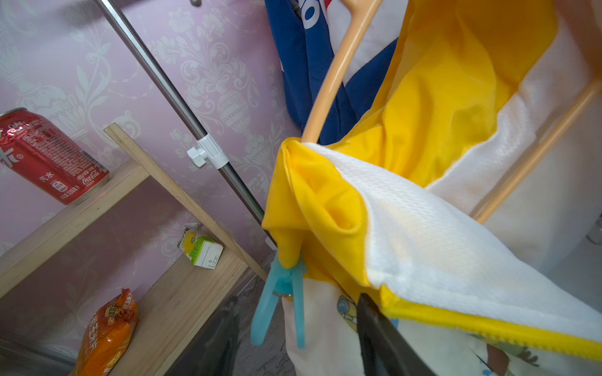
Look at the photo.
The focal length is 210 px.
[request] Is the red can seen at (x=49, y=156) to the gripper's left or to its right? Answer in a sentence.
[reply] The red can seen at (x=49, y=156) is positioned to the gripper's left.
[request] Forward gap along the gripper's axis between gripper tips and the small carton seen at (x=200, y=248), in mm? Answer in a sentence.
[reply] Depth-wise, along the approach, the small carton seen at (x=200, y=248) lies in front of the fingers by 233 mm.
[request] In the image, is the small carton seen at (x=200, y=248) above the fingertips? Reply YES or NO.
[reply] YES.
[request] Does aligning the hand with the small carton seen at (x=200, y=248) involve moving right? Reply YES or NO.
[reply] NO.
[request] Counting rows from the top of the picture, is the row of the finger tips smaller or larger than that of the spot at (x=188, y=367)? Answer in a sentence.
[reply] The row number is smaller for the finger tips.
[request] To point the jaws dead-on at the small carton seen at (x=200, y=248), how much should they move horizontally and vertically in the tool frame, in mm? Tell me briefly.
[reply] It's 180 mm left and 182 mm down.
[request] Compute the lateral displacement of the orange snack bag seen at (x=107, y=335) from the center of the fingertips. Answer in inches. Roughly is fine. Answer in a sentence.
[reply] In the left-right direction, the orange snack bag seen at (x=107, y=335) is displaced from the claw by 12 in left.
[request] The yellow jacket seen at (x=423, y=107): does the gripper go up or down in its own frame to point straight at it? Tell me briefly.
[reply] Move the gripper up.
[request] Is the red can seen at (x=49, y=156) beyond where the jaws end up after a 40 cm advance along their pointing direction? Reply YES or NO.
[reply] NO.
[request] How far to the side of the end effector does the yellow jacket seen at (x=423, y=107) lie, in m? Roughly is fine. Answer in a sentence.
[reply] Laterally, the yellow jacket seen at (x=423, y=107) lies away from the gripper tips by 0.09 m right.
